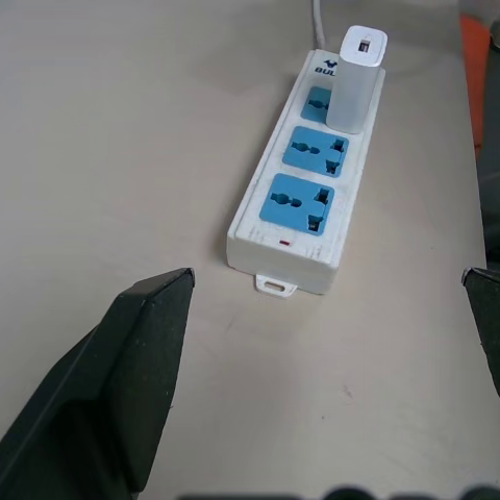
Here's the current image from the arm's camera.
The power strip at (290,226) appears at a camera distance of 20 cm.
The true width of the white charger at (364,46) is 2 cm.
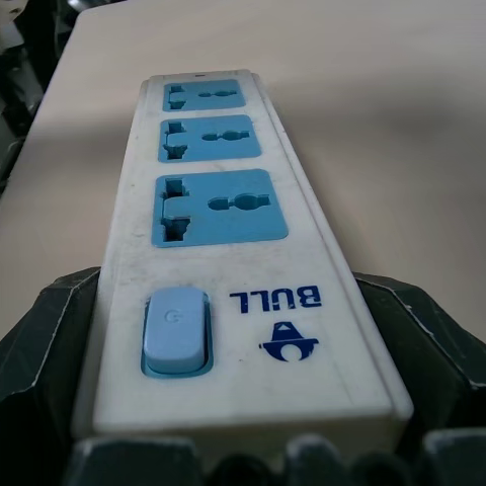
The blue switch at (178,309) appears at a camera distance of 7 cm.
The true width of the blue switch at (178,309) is 1 cm.
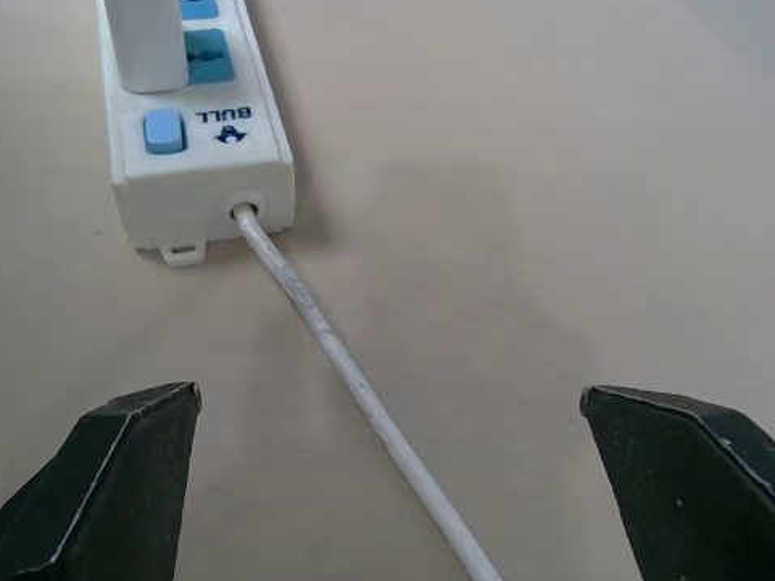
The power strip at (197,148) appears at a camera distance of 21 cm.
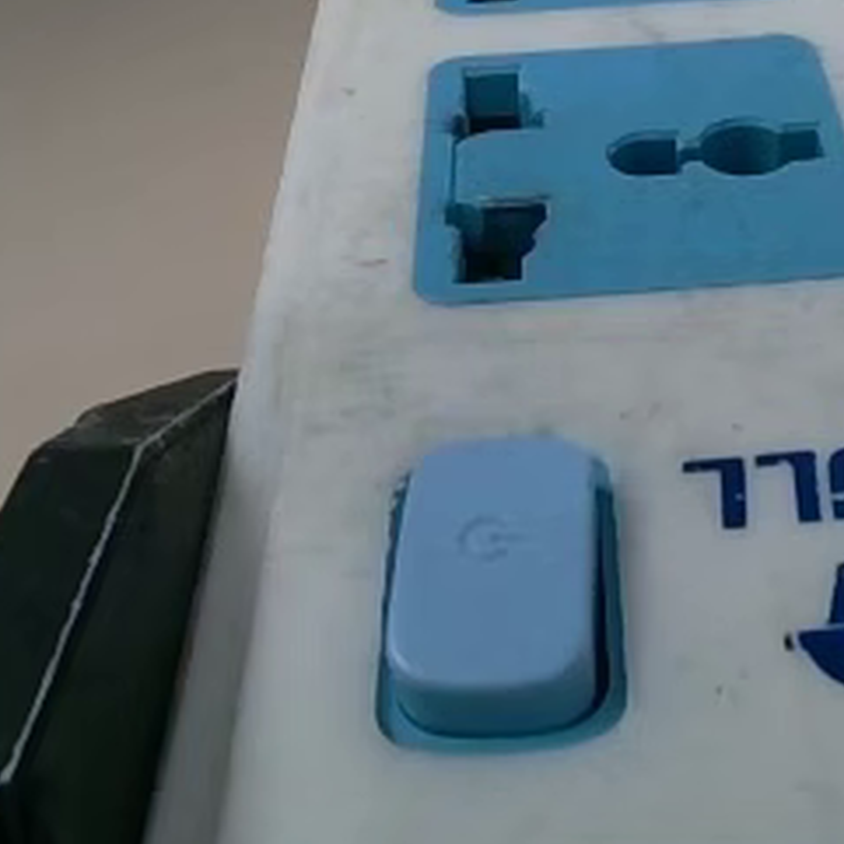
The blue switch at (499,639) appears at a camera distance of 7 cm.
